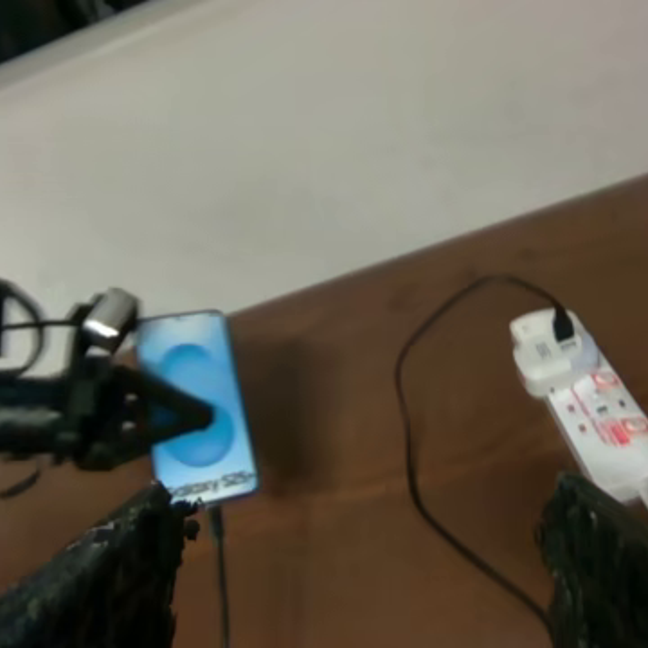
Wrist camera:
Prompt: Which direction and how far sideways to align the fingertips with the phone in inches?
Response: left by 4.2

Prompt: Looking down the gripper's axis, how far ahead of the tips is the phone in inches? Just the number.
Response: 10.7

